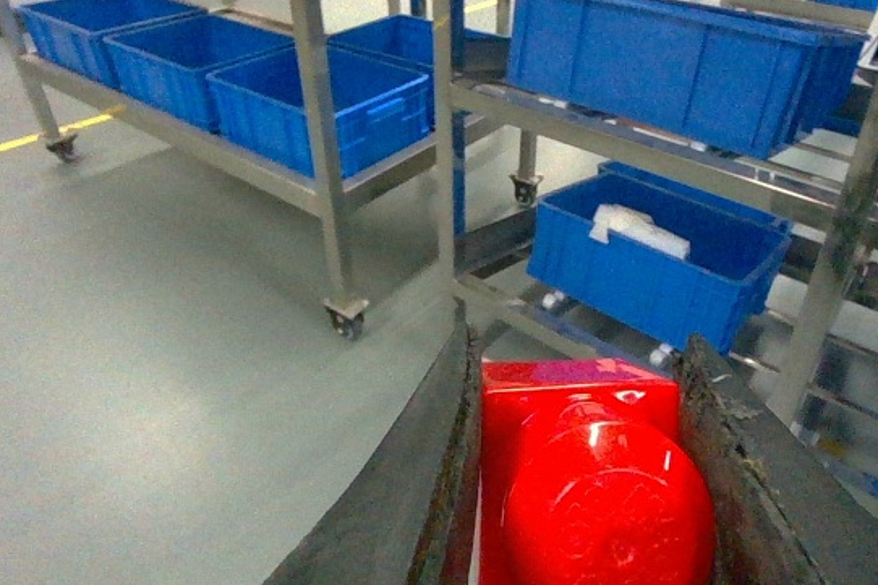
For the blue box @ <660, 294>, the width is 42.0 centimeters.
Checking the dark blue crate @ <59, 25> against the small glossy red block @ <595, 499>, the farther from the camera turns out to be the dark blue crate.
